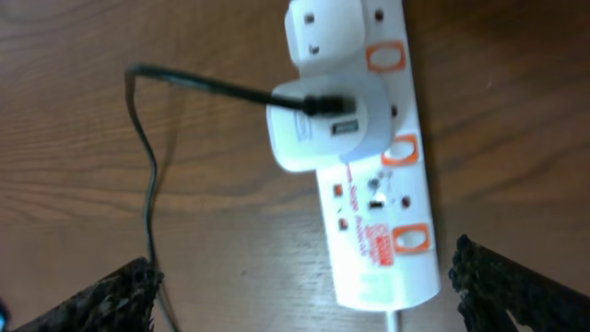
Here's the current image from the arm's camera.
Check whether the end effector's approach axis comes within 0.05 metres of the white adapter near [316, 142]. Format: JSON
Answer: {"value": true}
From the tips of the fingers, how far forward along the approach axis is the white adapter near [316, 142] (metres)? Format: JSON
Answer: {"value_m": 0.076}
